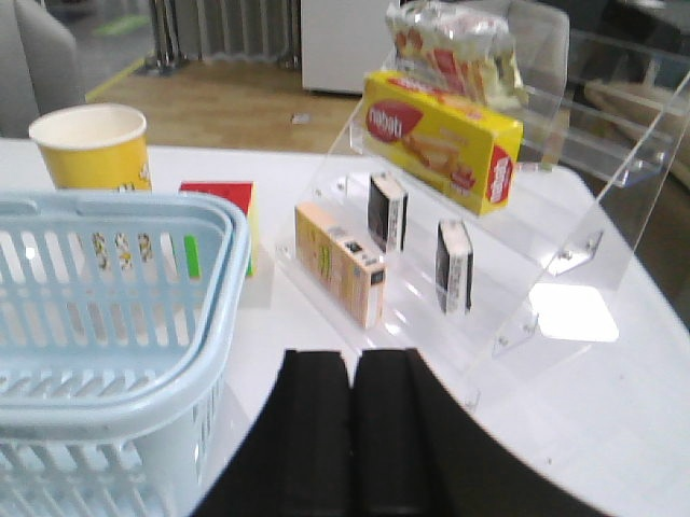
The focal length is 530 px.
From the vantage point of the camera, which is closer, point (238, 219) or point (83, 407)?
point (83, 407)

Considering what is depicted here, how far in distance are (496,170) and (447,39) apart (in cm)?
13.3

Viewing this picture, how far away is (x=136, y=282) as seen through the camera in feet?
1.55

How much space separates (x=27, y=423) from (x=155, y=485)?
0.364 ft

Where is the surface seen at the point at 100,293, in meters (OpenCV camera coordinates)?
(-0.216, 0.043, 0.478)

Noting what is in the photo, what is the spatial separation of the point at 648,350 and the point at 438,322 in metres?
0.22

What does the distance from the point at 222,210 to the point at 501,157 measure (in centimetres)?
24.6

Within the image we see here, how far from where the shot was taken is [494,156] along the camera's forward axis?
0.47 m

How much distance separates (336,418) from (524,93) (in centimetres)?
48.8

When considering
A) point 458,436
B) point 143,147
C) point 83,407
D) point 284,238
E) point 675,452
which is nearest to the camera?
point 458,436

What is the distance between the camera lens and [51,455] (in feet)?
1.01

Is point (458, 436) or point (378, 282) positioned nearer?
point (458, 436)

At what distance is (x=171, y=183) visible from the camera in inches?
33.13

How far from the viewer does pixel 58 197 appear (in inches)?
17.27

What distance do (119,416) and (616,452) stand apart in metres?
0.41

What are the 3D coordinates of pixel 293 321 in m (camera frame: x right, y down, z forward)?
(-0.053, 0.084, 0.589)

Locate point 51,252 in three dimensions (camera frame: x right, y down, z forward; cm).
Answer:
(-25.3, 0.6, 46.6)

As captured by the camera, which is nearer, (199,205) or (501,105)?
(199,205)

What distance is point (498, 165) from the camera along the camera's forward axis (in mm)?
474

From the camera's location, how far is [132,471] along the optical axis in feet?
1.07

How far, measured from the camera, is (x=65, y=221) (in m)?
0.44

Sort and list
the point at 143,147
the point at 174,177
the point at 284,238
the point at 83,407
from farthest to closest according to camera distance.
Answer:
1. the point at 174,177
2. the point at 284,238
3. the point at 143,147
4. the point at 83,407

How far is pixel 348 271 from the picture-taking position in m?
0.56
